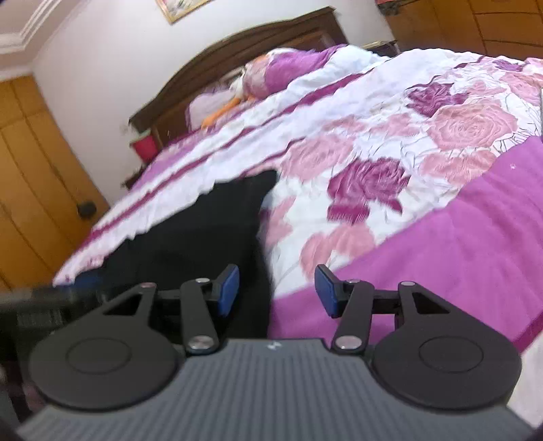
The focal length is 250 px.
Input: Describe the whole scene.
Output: A bedroom is seen at a tilt, with a bed covered in white, pink and purple floral bedding and a black garment draped near its edge. Pillows lie by a curved wooden headboard, with a pale wall and brown wooden panels behind. Dark gripper fingers are in the foreground.
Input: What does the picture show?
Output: It shows a bed with floral and pink bedding and a black garment lying on it, with dark gripper fingers at the bottom edge.
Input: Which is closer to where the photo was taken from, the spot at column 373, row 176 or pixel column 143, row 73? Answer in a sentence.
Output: Comparing the spot at column 373, row 176 with pixel column 143, row 73, the nearer to the camera is the spot at column 373, row 176.
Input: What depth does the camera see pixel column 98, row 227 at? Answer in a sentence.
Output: Pixel column 98, row 227 sits 0.97 metres from the camera.
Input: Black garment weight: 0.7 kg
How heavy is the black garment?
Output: The black garment weighs 0.7 kg.
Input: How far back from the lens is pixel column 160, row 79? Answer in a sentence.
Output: The depth of pixel column 160, row 79 is 1.95 metres.
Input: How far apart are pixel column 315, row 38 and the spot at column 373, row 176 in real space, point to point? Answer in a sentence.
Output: From pixel column 315, row 38 to the spot at column 373, row 176 it is 2.10 metres.
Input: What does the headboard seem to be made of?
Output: The headboard seems to be made of brown wood.
